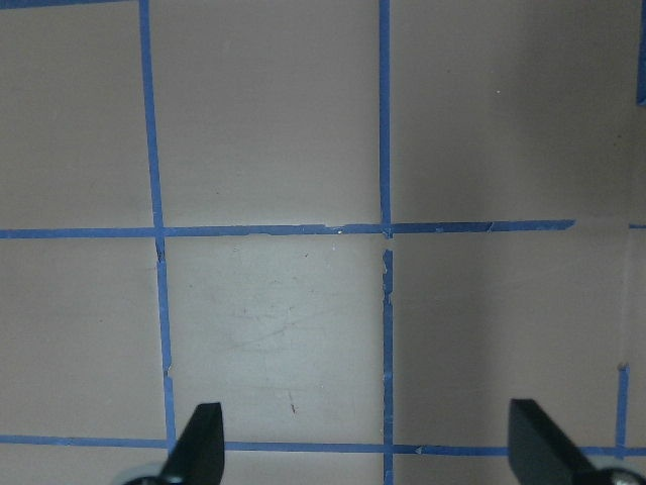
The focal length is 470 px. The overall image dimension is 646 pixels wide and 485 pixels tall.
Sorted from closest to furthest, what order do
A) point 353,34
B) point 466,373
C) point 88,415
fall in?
point 353,34
point 466,373
point 88,415

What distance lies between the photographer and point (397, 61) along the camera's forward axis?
1.496ft

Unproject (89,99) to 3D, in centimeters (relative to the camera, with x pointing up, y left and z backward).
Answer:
(15.0, 24.4, -48.3)

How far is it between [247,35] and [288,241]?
8.21 inches

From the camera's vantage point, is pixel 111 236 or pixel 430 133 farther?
pixel 111 236

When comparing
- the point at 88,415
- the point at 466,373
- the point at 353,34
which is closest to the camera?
the point at 353,34

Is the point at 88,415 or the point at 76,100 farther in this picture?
the point at 88,415

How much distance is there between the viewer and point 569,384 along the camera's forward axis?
1.582 feet

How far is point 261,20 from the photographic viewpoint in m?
0.461

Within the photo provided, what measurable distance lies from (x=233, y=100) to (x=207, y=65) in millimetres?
43

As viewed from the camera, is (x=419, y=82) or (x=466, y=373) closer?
(x=419, y=82)

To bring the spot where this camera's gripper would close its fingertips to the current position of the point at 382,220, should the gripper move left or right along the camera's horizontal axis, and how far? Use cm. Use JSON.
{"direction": "right", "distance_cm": 4.5}

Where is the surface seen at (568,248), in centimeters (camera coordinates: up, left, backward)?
(-0.4, -24.2, -46.6)

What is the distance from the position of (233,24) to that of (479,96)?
0.252 m

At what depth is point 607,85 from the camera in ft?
1.458

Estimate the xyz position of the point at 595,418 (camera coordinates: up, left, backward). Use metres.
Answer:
(-0.181, -0.280, -0.485)

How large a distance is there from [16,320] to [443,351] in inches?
18.43

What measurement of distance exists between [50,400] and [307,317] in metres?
0.310

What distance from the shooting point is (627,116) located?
1.465 ft

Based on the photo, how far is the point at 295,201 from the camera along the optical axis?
1.574 ft

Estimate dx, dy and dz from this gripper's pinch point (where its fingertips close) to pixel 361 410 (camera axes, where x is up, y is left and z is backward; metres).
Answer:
(-0.121, -0.026, -0.342)

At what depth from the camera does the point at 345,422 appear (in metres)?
0.505

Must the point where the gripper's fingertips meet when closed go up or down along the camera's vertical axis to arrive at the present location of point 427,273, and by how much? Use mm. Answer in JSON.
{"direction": "up", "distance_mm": 28}

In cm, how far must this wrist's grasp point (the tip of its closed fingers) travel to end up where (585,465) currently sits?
7.0

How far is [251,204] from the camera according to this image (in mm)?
483

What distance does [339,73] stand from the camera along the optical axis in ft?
1.514

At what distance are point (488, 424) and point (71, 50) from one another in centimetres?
58.2
